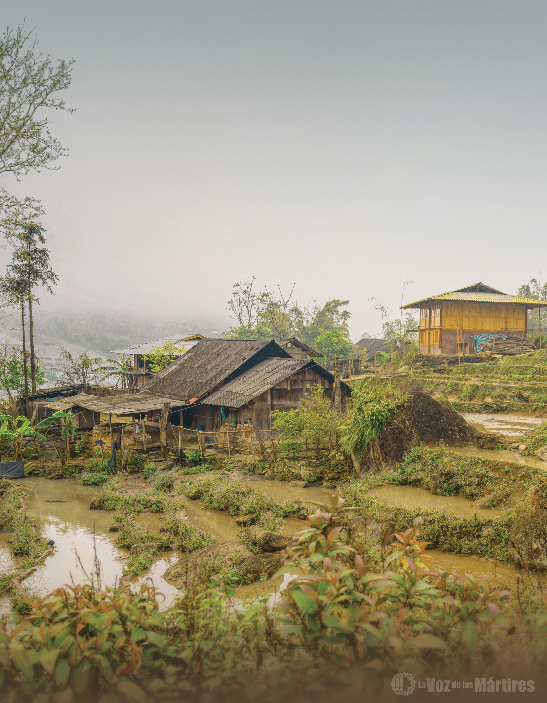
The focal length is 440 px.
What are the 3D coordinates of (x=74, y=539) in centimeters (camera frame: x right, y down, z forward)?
(-557, 525, 1238)

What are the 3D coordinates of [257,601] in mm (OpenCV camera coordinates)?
(-205, 3291, 5816)

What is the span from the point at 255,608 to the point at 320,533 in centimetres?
98

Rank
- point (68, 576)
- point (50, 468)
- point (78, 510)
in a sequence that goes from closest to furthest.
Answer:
point (68, 576), point (78, 510), point (50, 468)

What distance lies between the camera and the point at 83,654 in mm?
3154

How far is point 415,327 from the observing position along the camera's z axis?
57.8 meters

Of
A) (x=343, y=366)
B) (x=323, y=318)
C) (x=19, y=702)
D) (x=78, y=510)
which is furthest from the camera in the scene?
(x=323, y=318)

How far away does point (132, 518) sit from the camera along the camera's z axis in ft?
44.0

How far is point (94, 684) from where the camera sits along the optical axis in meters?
3.24

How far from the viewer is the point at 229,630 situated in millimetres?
3850

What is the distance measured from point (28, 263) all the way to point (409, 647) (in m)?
32.5

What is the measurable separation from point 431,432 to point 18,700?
13247 mm

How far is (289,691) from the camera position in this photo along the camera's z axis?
319 centimetres

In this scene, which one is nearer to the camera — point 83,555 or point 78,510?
point 83,555

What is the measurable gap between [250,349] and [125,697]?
23058 millimetres

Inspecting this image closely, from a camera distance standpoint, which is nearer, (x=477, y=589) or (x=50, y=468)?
(x=477, y=589)

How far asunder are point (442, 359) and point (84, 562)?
86.1ft

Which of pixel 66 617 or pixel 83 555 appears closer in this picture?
pixel 66 617

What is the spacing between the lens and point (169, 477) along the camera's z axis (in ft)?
56.2

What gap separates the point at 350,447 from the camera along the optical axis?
49.9ft

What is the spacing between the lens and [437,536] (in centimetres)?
936

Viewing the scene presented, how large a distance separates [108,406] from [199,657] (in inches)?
763

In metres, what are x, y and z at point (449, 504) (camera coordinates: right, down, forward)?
(4.33, 3.76, 10.88)
